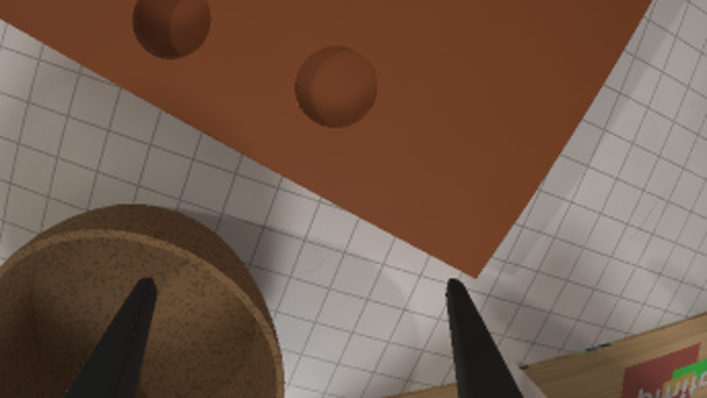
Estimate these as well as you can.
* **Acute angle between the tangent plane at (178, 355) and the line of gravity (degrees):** 90 degrees
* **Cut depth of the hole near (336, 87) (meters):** 0.004 metres
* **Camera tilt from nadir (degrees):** 21 degrees
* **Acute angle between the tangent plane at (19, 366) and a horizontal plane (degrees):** 79 degrees
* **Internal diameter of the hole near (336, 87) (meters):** 0.026 metres
